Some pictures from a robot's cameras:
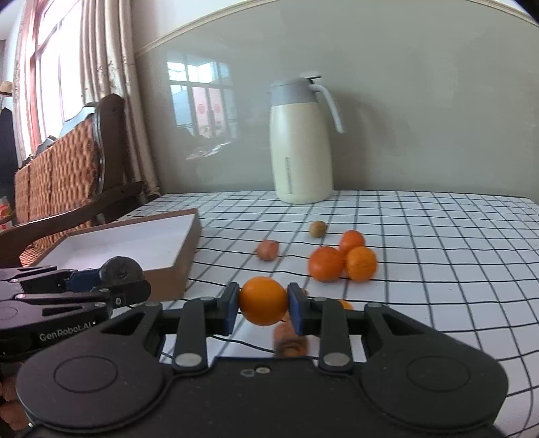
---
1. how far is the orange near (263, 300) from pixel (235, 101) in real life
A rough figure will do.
roughly 64 cm
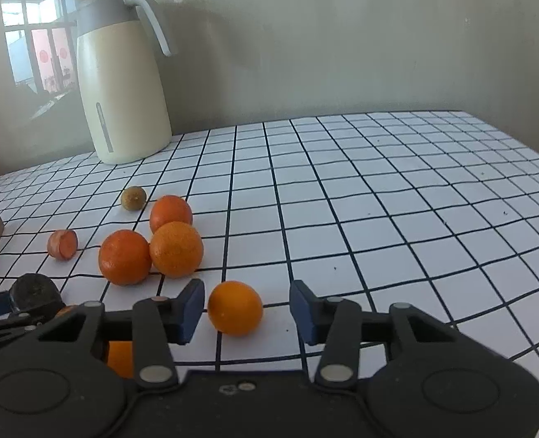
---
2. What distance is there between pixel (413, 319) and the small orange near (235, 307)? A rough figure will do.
roughly 10 cm
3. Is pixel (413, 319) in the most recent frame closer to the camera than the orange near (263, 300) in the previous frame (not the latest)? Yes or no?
yes
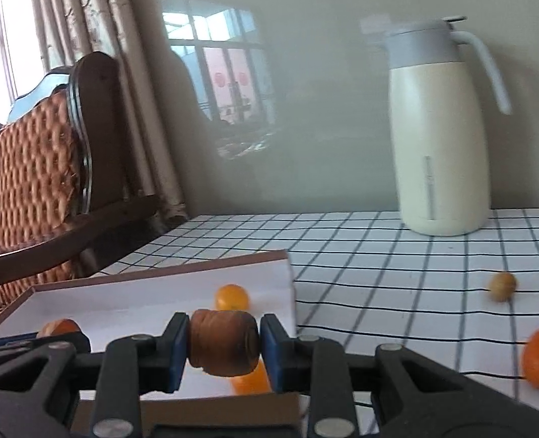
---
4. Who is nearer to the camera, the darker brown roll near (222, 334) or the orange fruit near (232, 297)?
the darker brown roll
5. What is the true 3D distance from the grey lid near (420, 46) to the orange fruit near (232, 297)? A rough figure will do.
roughly 36 cm
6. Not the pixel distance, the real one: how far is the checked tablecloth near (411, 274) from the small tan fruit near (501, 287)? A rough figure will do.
roughly 11 cm
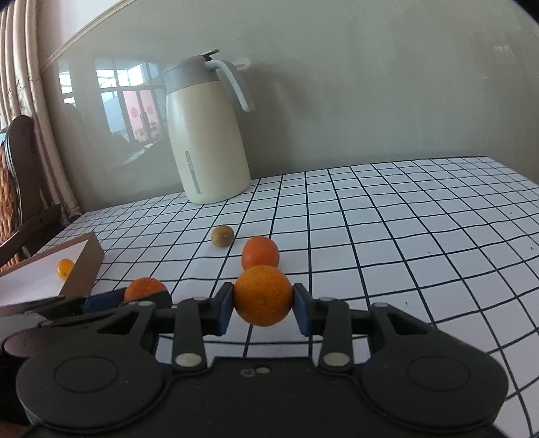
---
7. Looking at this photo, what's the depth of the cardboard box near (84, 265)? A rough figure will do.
roughly 27 cm
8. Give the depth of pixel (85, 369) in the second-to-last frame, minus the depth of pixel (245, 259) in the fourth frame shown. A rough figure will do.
-15 cm
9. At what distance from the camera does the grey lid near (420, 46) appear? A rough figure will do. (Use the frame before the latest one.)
roughly 39 cm
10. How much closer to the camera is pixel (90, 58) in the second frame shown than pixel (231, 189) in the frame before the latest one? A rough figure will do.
41 cm
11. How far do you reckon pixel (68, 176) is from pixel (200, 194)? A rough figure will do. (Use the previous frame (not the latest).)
roughly 28 cm
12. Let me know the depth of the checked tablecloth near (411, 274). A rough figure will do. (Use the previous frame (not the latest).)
roughly 38 cm
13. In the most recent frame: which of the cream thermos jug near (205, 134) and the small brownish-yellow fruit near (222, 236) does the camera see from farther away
the cream thermos jug
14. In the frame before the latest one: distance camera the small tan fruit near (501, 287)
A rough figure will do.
roughly 28 cm
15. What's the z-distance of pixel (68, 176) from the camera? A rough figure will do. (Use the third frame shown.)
roughly 67 cm
